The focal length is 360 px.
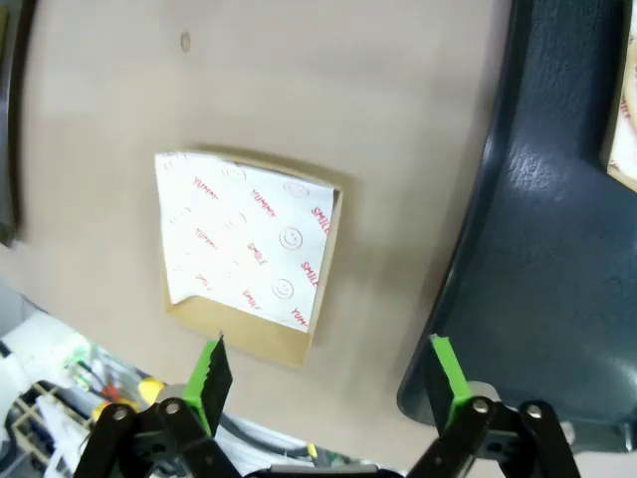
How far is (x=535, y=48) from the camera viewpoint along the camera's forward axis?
0.17m

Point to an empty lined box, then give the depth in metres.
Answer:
(250, 254), 0.281 metres

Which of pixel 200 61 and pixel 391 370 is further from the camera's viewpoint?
pixel 391 370

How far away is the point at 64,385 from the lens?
0.61 m

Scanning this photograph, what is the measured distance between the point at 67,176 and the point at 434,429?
0.45 m

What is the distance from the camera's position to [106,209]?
311 mm

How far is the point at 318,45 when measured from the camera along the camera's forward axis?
0.703 ft

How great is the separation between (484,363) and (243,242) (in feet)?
0.70

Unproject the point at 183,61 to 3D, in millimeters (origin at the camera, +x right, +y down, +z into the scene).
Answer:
(-105, -144, 241)

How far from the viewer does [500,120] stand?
0.18 metres

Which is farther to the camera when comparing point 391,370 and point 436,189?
point 391,370

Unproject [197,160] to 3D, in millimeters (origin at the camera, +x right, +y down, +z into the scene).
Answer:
(-85, -60, 238)

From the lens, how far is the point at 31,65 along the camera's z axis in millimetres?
284

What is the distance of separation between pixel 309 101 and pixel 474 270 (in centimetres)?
15.9

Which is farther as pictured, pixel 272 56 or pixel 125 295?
pixel 125 295

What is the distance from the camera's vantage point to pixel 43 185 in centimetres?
33.2

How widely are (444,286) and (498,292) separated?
0.165 ft

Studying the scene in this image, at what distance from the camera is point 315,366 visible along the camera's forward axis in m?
0.30
